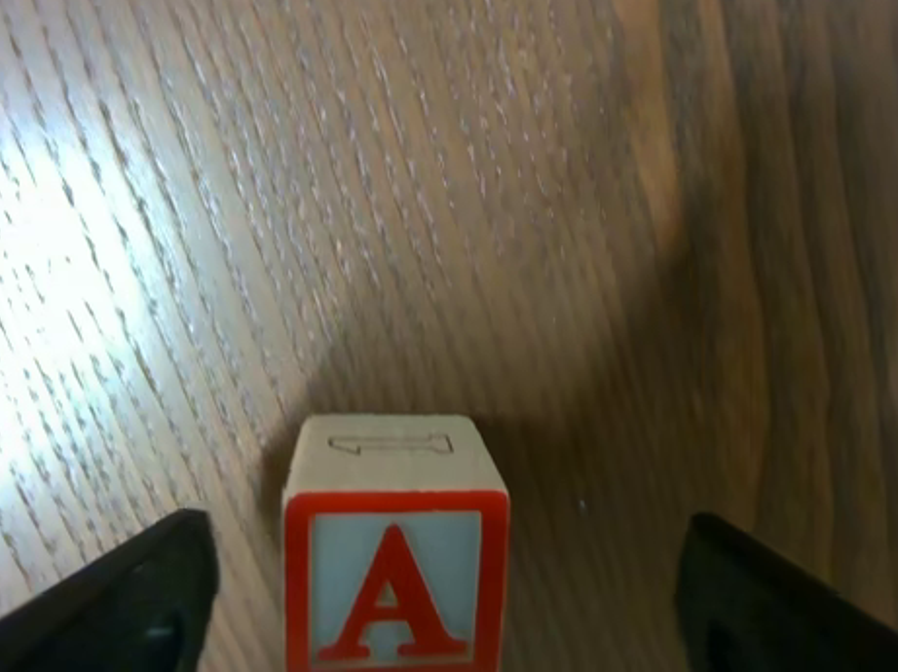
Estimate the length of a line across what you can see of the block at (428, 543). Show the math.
Actual span ≈ 2.9 cm
Opposite edges: (285, 543), (507, 543)
Apparent span = 507 - 285 = 222 px
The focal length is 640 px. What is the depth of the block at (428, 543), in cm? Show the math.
Depth = focal length * actual span / apparent span = 640 * 2.9 / 222 = 8.4 cm
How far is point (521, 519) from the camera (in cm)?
11.7
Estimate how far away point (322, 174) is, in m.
0.101
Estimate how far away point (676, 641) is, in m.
0.127
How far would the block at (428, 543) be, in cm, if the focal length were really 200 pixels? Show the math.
Depth = focal length * actual span / apparent span = 200 * 2.9 / 222 = 2.6 cm
